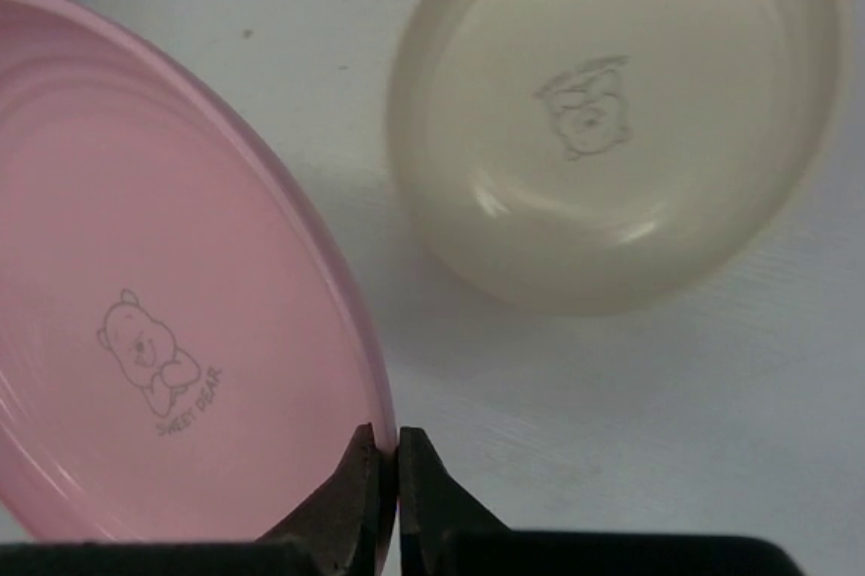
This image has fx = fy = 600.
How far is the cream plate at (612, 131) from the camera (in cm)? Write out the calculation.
True size ≈ 20.2 cm
Edge pixels: (390, 147), (821, 147)
Size in the image = 821 - 390 = 431 px
Depth = focal length × true size / size in the image = 600 × 20.2 / 431 = 28.1 cm
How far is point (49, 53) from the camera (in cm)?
14.7
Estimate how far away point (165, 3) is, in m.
0.392
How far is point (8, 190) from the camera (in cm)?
18.0
